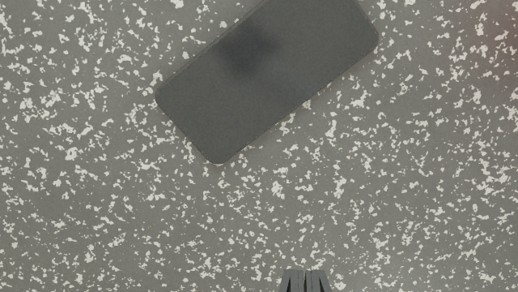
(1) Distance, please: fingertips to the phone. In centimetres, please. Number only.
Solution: 23.0
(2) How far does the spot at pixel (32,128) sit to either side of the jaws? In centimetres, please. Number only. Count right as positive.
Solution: -17.5
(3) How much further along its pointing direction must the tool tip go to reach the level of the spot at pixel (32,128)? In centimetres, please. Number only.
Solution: 20.3
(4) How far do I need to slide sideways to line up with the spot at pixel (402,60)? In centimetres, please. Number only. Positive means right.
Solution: +8.5
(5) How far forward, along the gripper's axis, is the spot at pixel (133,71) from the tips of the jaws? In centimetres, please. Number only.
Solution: 22.0
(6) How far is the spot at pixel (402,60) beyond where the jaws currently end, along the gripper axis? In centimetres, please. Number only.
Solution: 23.1
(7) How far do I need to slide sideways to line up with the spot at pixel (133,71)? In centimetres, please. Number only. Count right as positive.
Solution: -10.1
